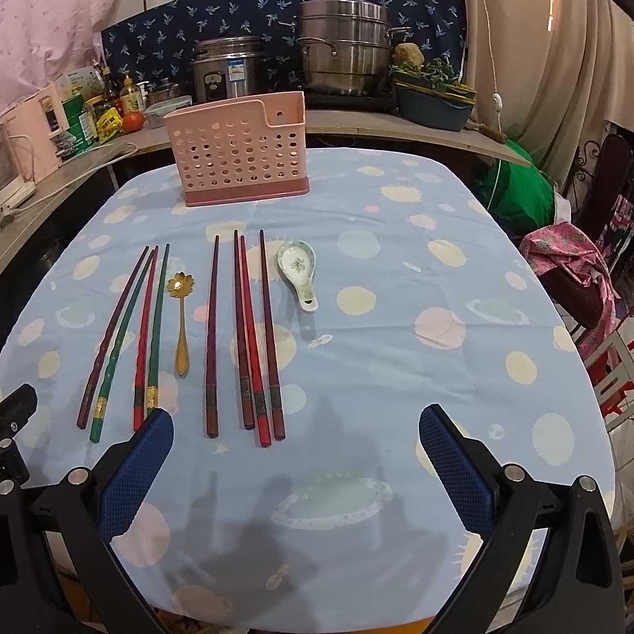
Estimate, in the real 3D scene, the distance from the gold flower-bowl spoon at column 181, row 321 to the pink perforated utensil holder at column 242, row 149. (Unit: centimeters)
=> 24.2 cm
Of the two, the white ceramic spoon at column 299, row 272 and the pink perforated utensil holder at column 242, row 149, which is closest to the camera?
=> The white ceramic spoon
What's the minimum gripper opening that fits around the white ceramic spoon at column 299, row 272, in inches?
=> 1.2 in
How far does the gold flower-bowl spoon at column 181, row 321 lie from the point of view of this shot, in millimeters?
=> 267 mm
